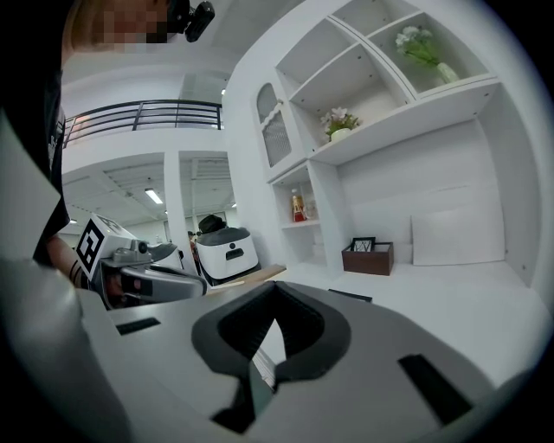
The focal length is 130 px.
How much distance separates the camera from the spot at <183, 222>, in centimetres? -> The depth is 155.7 centimetres.
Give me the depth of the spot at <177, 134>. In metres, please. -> Looks like 1.564 metres.
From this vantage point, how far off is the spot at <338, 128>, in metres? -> The camera is 0.457 metres from the spot at <338, 128>.
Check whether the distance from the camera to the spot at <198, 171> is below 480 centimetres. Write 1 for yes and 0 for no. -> 1
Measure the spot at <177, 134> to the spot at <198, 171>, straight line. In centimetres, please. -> About 112.1 centimetres apart.
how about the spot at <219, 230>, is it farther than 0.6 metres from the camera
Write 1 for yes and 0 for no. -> 1
